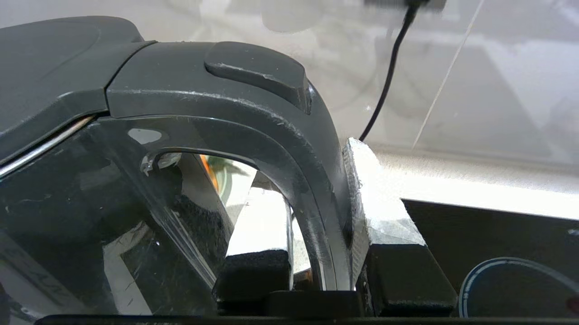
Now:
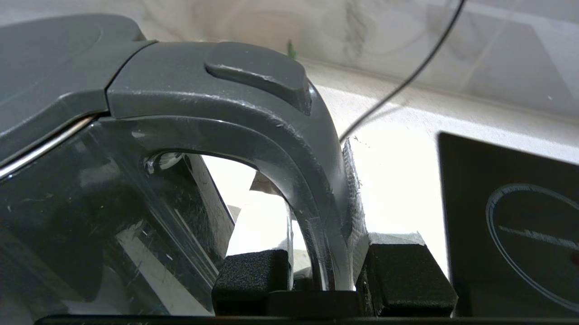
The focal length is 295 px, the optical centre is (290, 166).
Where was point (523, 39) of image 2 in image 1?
[469, 93]
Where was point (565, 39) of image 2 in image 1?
[514, 90]
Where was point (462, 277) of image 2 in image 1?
out of view
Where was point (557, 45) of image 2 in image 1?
[507, 97]
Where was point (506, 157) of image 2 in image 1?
[476, 219]
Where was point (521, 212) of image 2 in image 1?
[501, 296]
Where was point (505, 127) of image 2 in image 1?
[470, 179]
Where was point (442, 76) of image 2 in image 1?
[390, 135]
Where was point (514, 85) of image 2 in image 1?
[470, 138]
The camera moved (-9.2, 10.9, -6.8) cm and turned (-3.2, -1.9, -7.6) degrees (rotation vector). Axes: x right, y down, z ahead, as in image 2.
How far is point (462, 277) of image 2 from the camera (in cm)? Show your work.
In image 1: out of view, so can't triangulate
Estimated depth ≈ 36.4 cm
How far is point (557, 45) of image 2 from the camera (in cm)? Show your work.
In image 1: (507, 97)
Lens distortion: small
Corrected for the turn = (507, 97) rotated by (3.2, 1.9, 7.6) degrees = (534, 109)
Shift in y = 109 − 45 = 64 px
Pixels from centre = 109 − 166 = -57 px
Depth = (focal length × move down − pixels from centre × move ahead) ÷ shift = (295 × 10.9 − (-57) × (-6.8)) ÷ 64 = (3215.5 − 387.6) ÷ 64 = 2827.9 ÷ 64 = 44.2 cm
